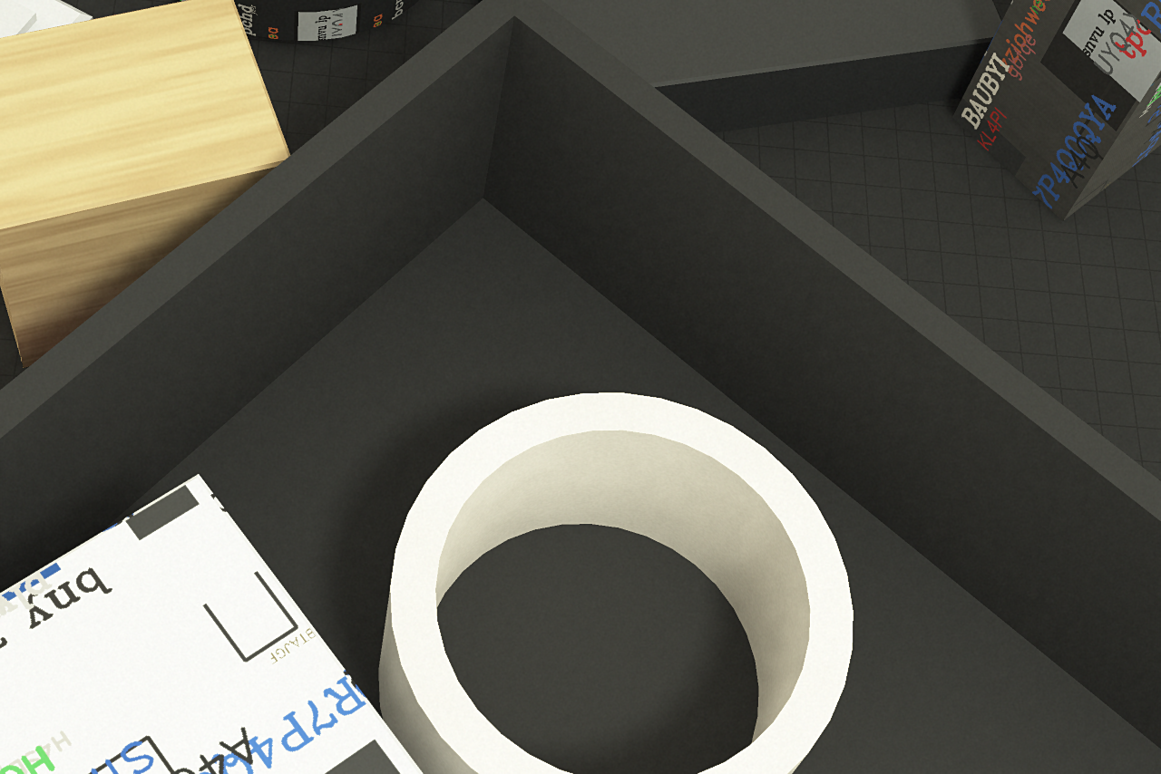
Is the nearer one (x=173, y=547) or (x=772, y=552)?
(x=173, y=547)

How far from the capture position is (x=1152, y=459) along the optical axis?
48.9 cm

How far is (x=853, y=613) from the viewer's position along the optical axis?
45.4 centimetres

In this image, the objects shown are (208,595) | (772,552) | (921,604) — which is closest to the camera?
(208,595)

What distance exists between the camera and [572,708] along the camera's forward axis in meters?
0.434

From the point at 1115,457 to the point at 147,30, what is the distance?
0.741 ft

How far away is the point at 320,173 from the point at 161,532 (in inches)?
3.45

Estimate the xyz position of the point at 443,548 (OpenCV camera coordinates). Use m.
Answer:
(-0.028, 0.033, 0.396)

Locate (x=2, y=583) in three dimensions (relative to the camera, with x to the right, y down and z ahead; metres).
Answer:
(-0.121, 0.041, 0.413)

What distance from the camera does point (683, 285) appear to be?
1.498 ft

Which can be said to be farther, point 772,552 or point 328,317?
point 328,317

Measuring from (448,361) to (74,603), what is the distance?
0.466 ft

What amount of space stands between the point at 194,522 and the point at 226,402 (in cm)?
9.1

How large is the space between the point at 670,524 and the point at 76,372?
140mm

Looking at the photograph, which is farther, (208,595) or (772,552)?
(772,552)

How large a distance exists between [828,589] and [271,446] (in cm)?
13.4

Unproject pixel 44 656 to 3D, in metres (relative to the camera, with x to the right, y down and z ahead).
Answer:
(-0.093, 0.047, 0.343)

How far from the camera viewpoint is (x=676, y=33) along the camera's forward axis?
0.498 metres

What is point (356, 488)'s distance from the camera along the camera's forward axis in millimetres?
451

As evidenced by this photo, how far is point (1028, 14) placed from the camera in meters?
0.485

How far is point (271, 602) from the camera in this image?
35.3 centimetres

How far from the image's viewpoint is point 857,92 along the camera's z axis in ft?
1.697

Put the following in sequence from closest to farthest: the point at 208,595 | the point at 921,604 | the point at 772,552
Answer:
the point at 208,595 → the point at 772,552 → the point at 921,604
